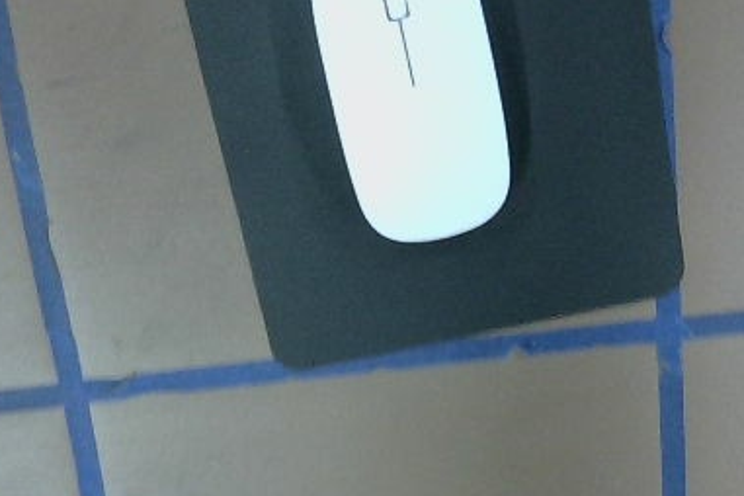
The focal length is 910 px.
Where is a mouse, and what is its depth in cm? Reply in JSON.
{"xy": [397, 0], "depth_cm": 31.1}
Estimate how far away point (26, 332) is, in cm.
35.7
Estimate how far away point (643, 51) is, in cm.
33.6
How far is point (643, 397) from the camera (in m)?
0.37
